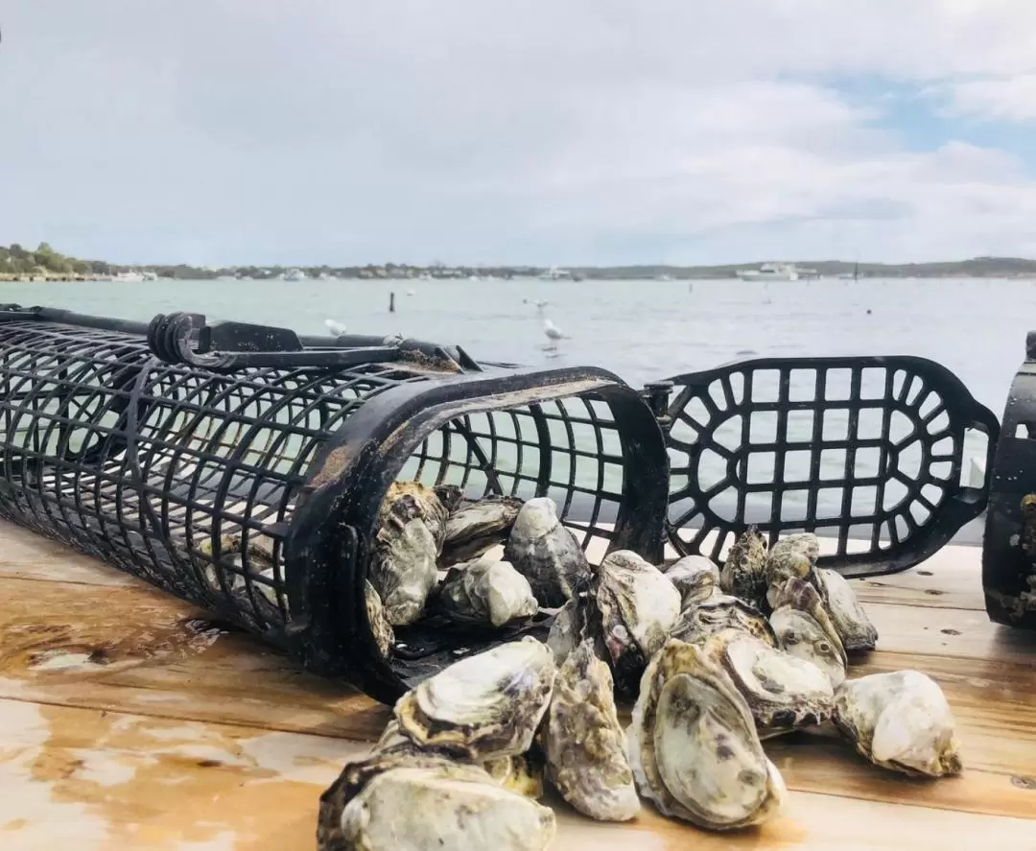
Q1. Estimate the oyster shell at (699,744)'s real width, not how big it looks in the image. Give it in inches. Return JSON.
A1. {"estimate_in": 2.3}

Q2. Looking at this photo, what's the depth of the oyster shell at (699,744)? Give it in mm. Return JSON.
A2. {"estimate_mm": 561}

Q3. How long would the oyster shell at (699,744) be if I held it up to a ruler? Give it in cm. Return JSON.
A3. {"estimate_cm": 8.3}

